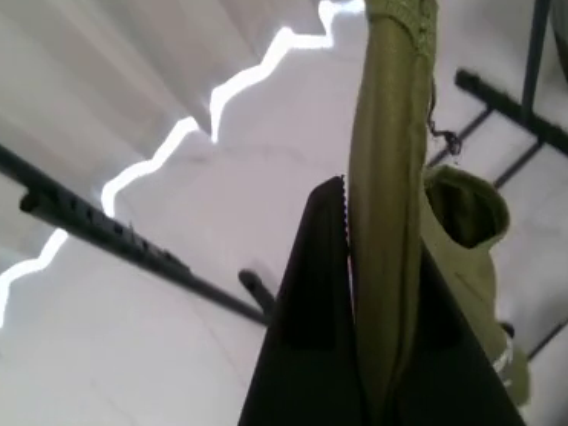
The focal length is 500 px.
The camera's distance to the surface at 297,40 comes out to 1.4 m.
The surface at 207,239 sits 1.3 m from the camera.
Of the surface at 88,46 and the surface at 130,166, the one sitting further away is the surface at 130,166.
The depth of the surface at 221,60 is 1.4 m.
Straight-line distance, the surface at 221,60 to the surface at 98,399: 0.9 m.
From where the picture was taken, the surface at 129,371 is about 1.2 m away.
